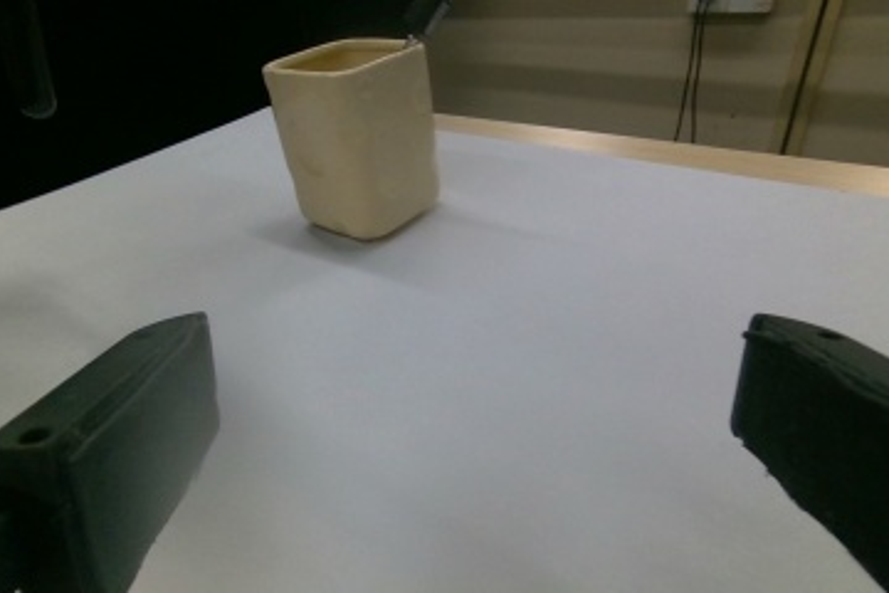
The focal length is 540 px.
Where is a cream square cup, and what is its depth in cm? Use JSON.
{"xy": [349, 90], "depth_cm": 29.1}
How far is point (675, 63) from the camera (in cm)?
131.0
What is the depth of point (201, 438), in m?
0.081
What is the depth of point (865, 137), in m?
1.183
